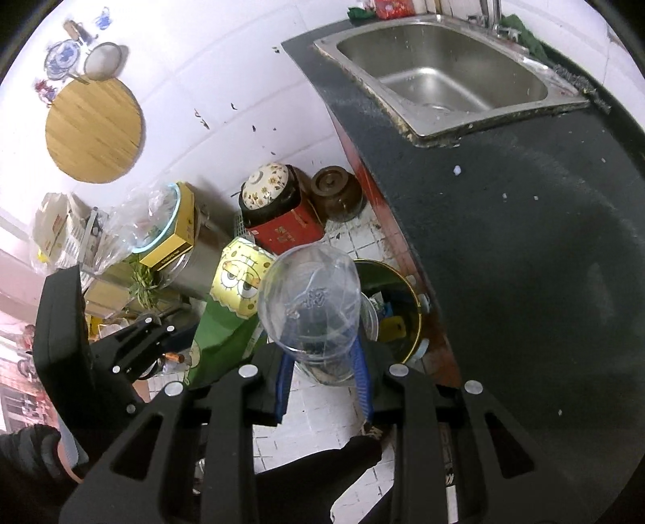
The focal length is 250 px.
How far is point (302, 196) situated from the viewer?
94.5cm

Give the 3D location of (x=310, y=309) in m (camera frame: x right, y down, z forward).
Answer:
(-0.006, 0.019, 0.103)

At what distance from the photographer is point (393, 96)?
26.0cm

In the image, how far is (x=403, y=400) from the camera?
6.3cm

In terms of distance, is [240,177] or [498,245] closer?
[498,245]

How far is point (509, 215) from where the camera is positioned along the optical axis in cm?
17.2

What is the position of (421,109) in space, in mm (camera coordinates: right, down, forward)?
(117, -187, 239)

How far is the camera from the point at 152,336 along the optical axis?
160mm

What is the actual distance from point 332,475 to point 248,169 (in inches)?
44.10

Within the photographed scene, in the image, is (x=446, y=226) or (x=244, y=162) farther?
(x=244, y=162)

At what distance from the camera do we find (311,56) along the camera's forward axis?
41.1 centimetres

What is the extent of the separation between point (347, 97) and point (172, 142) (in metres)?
0.795

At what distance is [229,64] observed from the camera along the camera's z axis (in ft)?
1.847

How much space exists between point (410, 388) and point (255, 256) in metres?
0.135

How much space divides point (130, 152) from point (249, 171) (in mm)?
541

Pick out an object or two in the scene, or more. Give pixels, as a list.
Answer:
- black desk [544,242]
- clear plastic cup [311,306]
- yellow-rimmed bin [407,319]

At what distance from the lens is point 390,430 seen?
0.720 meters

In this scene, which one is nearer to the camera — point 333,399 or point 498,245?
point 498,245
